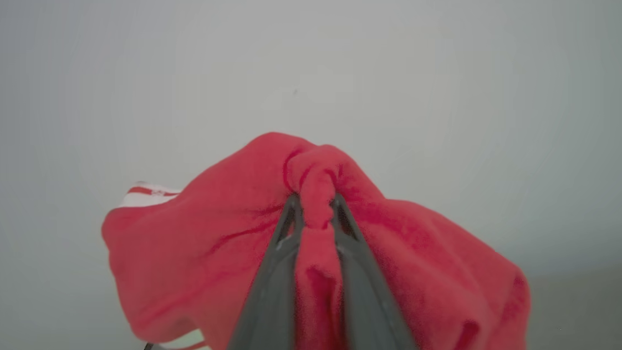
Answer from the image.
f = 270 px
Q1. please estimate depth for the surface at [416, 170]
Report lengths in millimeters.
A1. Approx. 487 millimeters.

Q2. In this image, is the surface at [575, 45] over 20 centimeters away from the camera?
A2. Yes.

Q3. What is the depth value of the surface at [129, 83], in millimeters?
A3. Approx. 440 millimeters.

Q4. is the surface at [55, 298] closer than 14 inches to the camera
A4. No.

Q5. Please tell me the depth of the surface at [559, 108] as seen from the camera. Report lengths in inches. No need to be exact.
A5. Approx. 16 inches.

